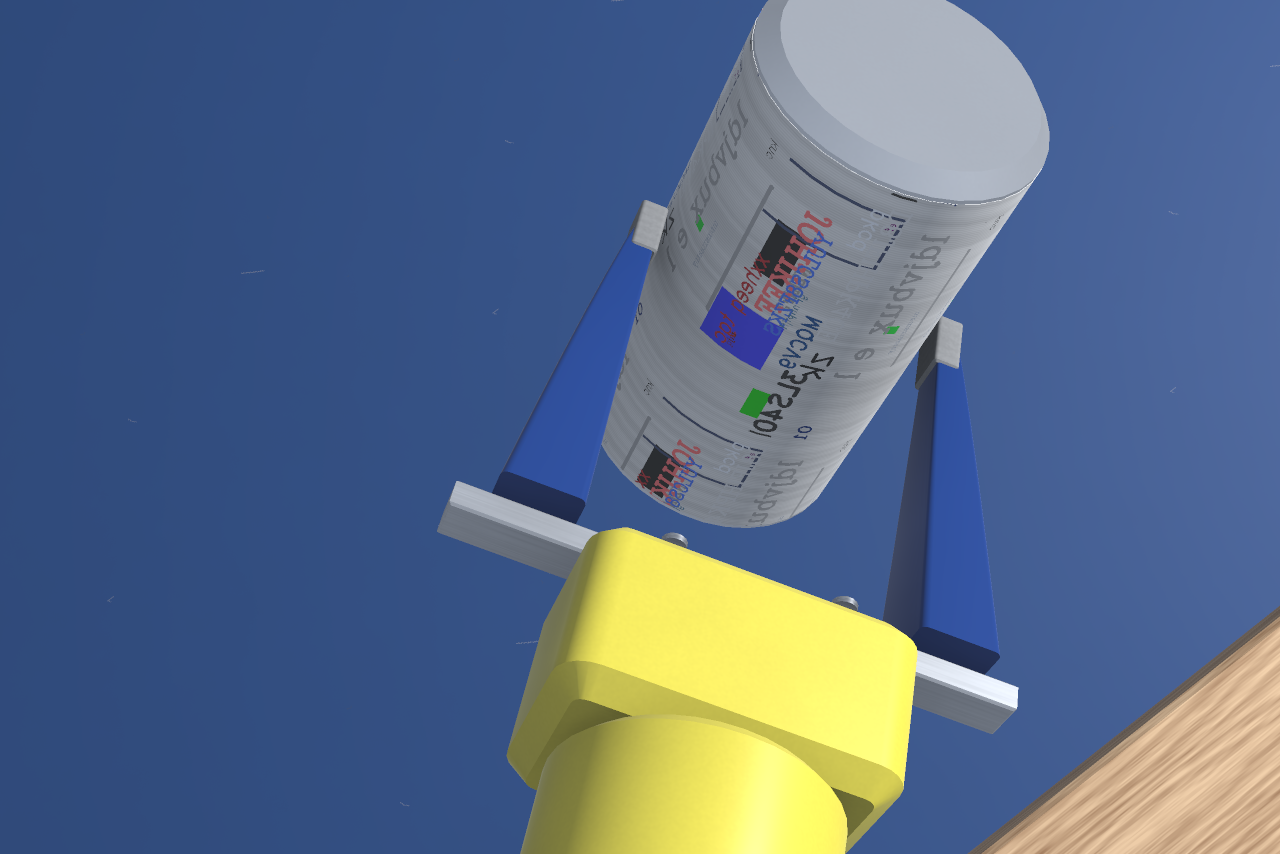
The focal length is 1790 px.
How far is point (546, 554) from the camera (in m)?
0.34
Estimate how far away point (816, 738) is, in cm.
30.5
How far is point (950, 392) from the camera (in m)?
0.39
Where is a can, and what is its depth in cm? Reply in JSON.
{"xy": [816, 247], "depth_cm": 36.1}
